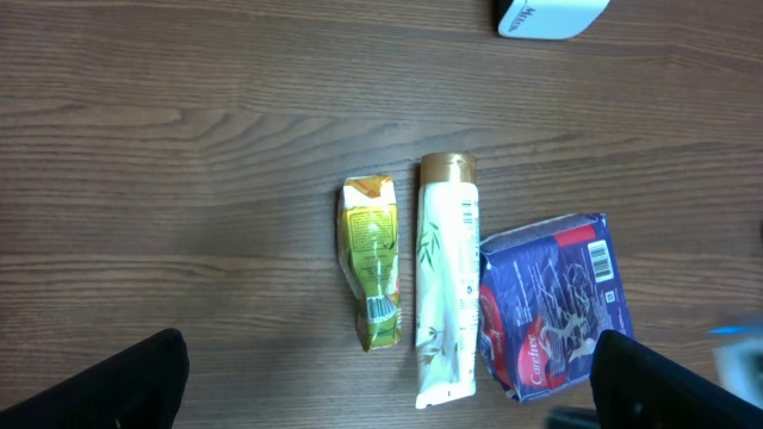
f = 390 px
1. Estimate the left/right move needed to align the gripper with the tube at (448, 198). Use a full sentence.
The left/right gap between the gripper fingers and the tube at (448, 198) measures 5.3 centimeters to the right.
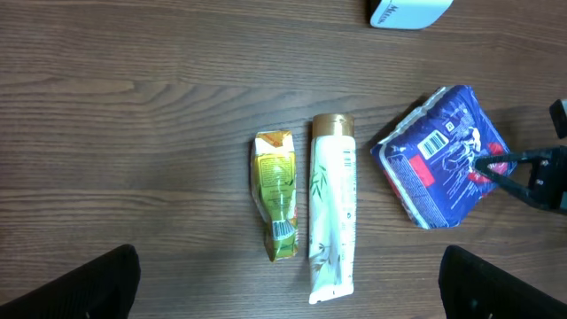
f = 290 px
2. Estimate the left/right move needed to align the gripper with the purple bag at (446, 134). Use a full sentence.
The left/right gap between the gripper fingers and the purple bag at (446, 134) measures 17.6 centimeters to the right.
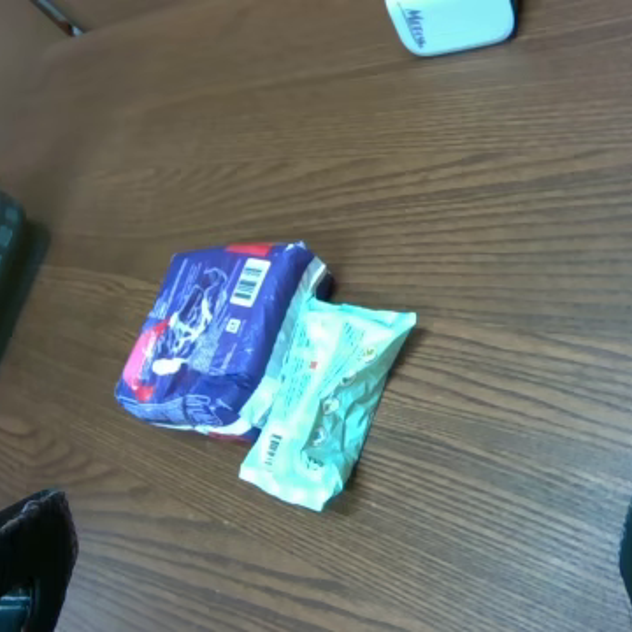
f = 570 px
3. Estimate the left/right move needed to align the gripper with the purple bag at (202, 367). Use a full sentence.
The left/right gap between the gripper fingers and the purple bag at (202, 367) measures 9.0 centimeters to the left.
